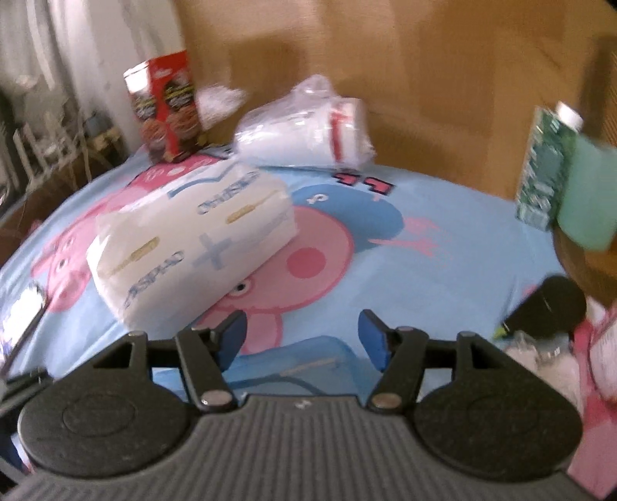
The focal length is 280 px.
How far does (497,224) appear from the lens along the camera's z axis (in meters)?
0.232

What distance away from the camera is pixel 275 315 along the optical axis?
19.0 cm

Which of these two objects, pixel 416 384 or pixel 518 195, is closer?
pixel 416 384

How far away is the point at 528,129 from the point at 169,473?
15.66 inches

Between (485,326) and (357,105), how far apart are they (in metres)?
0.255

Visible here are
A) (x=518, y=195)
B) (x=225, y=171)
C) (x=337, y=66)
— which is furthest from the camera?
(x=337, y=66)

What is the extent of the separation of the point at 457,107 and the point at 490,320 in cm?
26.3

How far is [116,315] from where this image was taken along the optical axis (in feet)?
0.482

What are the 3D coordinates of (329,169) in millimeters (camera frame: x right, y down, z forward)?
(37, -88, 331)

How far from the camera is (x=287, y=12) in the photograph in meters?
0.335

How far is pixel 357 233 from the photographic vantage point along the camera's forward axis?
24.4 centimetres

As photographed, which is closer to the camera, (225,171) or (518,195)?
(225,171)

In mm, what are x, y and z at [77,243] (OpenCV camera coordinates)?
(-293, -1, 301)

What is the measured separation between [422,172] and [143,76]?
46.7 cm

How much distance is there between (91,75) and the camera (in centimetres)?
51.6

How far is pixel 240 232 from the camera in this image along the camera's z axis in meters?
0.194

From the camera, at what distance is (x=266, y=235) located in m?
0.212

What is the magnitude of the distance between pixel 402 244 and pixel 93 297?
0.292 meters

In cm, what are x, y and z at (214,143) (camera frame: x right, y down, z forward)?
(-16.8, -20.3, 54.0)

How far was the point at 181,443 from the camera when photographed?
0.041 metres

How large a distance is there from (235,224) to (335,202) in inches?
4.79

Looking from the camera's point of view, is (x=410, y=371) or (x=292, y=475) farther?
(x=410, y=371)

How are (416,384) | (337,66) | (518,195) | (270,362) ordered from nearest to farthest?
(416,384), (270,362), (518,195), (337,66)
